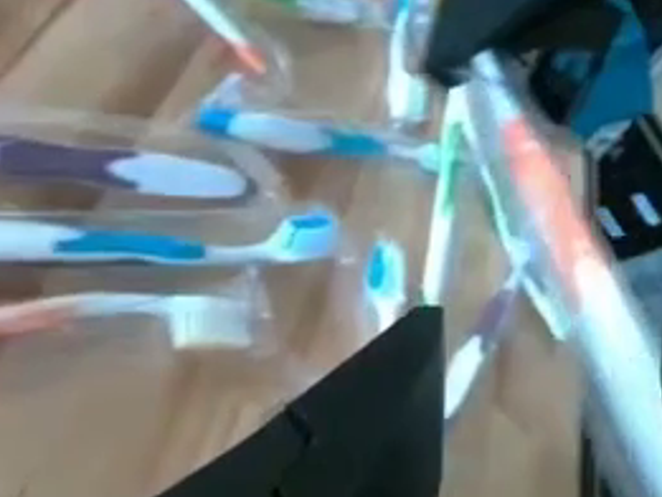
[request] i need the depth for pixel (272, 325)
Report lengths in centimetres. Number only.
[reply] 31.5
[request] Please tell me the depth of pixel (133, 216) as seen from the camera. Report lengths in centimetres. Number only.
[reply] 27.9
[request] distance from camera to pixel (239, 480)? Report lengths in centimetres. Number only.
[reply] 6.6
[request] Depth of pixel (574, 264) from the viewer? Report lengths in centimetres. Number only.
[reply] 18.2
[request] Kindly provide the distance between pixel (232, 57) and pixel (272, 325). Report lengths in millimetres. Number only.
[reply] 115
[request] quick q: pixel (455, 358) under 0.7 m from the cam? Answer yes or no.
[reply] yes
